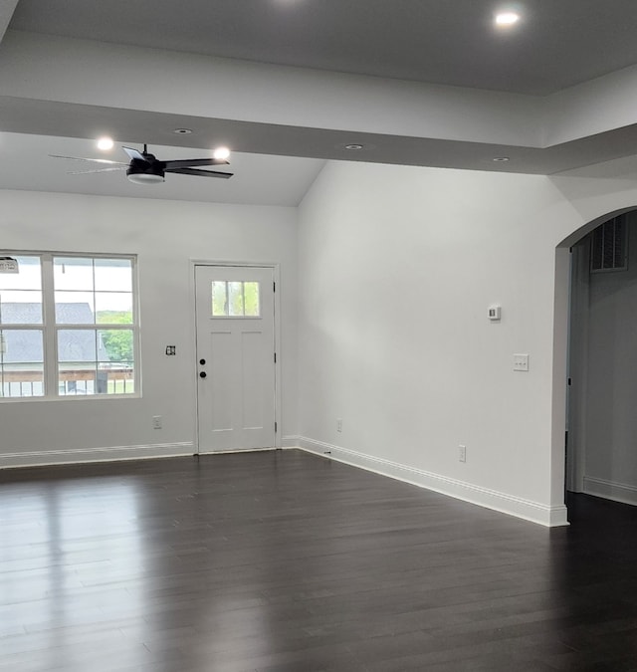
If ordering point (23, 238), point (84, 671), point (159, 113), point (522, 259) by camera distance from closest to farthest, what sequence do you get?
point (84, 671) < point (159, 113) < point (522, 259) < point (23, 238)

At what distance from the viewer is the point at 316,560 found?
402 cm

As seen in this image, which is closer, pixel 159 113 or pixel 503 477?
pixel 159 113

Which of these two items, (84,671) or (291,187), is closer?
(84,671)

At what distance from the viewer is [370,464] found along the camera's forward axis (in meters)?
6.60

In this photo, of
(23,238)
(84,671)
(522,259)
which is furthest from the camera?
(23,238)

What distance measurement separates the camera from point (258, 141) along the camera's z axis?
379 centimetres

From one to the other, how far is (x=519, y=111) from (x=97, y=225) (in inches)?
189

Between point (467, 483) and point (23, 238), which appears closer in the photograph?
point (467, 483)

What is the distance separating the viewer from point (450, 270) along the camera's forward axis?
5.61 m

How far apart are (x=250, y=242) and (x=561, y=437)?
431 centimetres

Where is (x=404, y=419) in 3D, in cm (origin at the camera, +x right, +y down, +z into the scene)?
(78, 76, 614)

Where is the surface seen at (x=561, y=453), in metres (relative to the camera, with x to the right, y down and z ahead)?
(1.71, 0.82, 4.76)

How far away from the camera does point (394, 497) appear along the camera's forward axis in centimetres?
554

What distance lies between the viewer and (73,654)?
287cm

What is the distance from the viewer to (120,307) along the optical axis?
738 centimetres

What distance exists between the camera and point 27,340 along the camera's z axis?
7.02 m

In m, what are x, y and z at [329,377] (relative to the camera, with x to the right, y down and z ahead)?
(0.12, 0.45, 7.34)

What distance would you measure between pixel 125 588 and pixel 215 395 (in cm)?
409

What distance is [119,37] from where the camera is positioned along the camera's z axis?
3.11 metres

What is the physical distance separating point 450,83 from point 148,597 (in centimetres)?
316

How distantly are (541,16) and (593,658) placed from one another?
8.77 feet

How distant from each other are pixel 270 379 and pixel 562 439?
3863mm
